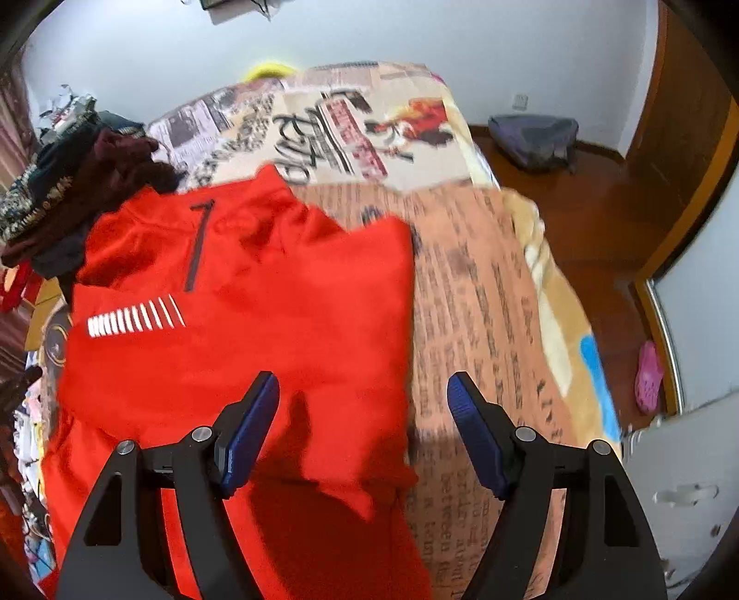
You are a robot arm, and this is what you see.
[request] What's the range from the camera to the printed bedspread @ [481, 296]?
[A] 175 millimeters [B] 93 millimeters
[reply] [A]
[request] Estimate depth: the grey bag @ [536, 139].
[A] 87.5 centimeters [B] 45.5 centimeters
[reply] [A]
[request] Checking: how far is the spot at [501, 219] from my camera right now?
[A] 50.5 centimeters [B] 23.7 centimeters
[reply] [B]
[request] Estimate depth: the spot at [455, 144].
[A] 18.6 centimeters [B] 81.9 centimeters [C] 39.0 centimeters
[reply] [C]
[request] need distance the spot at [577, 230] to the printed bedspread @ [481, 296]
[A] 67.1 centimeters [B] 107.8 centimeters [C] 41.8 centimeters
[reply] [B]
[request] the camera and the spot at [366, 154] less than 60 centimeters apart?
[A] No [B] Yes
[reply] [B]
